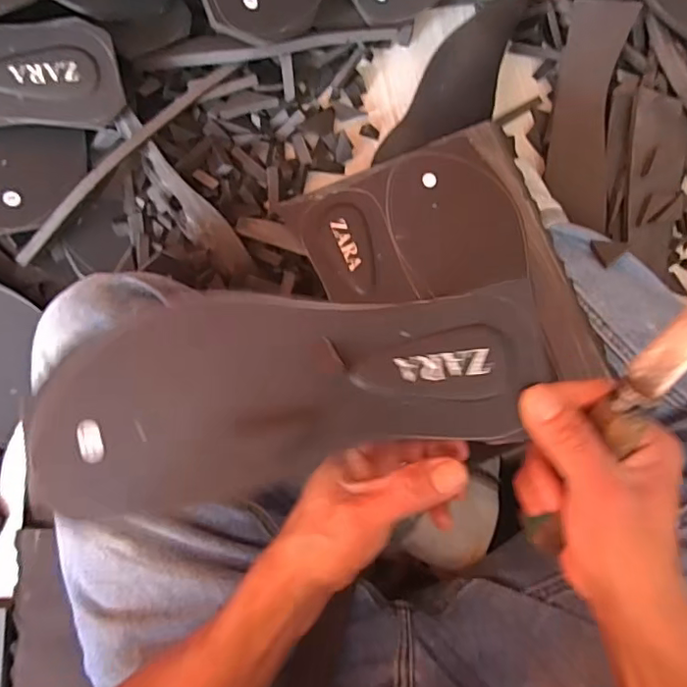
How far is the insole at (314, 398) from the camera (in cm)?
27.4
